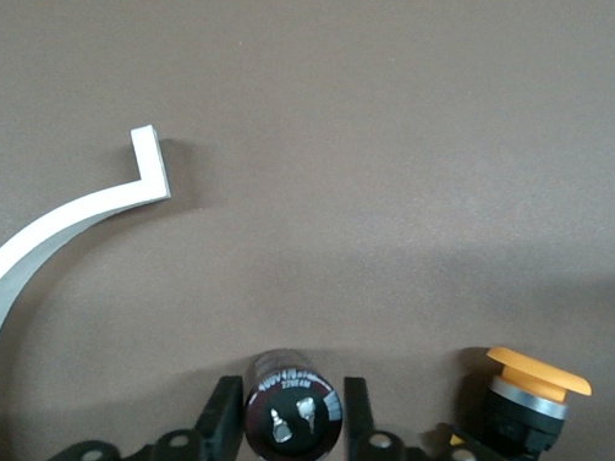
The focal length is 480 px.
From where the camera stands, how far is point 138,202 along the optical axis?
16.1 centimetres

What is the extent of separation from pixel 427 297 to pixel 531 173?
74 mm

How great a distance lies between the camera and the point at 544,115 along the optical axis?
211mm

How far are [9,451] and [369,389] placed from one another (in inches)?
5.23

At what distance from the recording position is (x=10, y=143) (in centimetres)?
17.9

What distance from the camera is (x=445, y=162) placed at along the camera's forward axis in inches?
7.96

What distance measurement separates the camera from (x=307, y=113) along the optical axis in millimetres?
196

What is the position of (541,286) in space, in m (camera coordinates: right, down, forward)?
(0.102, 0.025, 0.202)

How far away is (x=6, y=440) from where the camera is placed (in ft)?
0.549

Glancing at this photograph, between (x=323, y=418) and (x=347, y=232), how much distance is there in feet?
0.251

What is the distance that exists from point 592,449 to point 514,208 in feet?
0.362

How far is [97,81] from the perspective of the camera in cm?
18.5

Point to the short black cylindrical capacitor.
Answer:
(294, 407)

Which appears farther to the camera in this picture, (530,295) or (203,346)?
(530,295)

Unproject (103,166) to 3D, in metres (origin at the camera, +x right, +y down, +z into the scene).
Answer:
(-0.077, -0.024, 0.182)

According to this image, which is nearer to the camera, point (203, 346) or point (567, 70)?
point (203, 346)

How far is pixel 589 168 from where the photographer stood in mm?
212

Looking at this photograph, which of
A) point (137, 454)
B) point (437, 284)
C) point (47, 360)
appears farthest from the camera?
point (437, 284)
